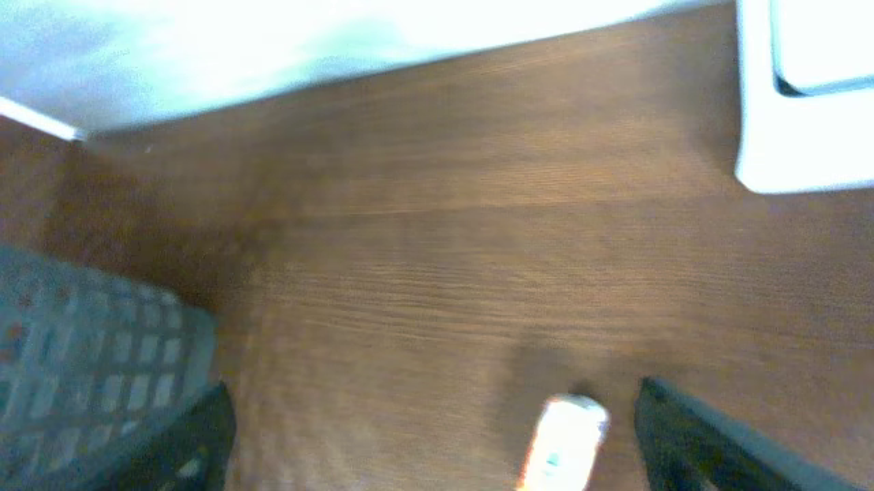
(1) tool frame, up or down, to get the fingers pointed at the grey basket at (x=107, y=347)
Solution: down
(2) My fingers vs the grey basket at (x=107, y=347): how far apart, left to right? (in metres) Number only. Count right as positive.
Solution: -0.256
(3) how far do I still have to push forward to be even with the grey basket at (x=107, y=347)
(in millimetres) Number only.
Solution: 199
